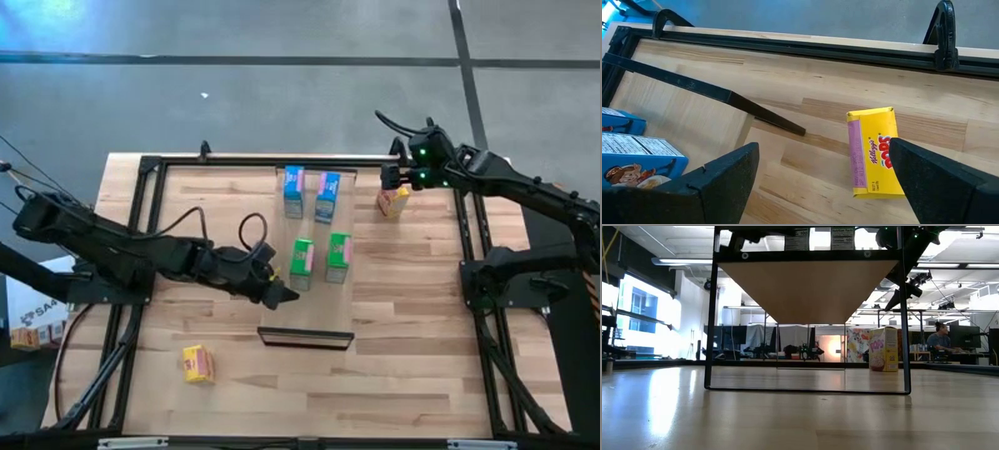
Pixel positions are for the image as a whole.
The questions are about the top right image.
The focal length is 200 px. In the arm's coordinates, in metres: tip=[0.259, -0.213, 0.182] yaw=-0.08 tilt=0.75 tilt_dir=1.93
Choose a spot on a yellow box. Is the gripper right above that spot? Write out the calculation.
Yellow box: at (874, 152)
Going straight down, the gripper lands at: (847, 157)
Offset right in the picture ~ 0.023 m
Offset up in the picture ~ 0.003 m
Picture right, in the arm's axes = (cos(yaw), sin(yaw)) = (cos(-0.08), sin(-0.08)) = (0.997, -0.080)
Picture up, in the arm's axes = (-sin(yaw), cos(yaw)) = (0.080, 0.997)
Move = offset right * picture right + offset up * picture up = 0.023 * (0.997, -0.080) + 0.003 * (0.080, 0.997) = (0.023, 0.001) m
Goal = tip + move = (0.259, -0.213) + (0.023, 0.001) = (0.282, -0.212) m
Length of the move = sqrt(0.023**2 + 0.001**2) = 0.023 m
Lined up (within 0.02 m)? 0.023 >= 0.02, so no
